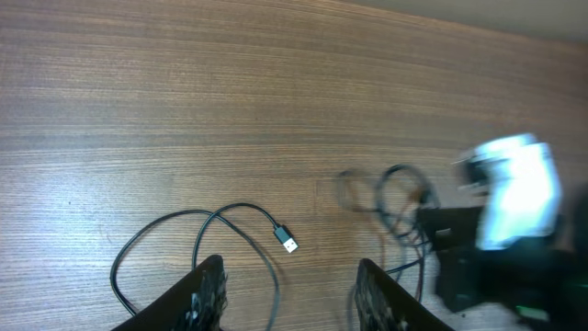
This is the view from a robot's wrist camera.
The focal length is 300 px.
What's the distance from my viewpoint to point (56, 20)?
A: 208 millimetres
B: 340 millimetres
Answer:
B
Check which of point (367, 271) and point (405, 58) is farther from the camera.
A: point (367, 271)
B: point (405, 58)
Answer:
B
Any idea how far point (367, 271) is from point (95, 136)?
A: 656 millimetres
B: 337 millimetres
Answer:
B
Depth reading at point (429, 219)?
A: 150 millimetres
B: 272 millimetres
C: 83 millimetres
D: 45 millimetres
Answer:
B
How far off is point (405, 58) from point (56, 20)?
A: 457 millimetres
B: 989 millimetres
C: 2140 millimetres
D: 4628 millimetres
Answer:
A
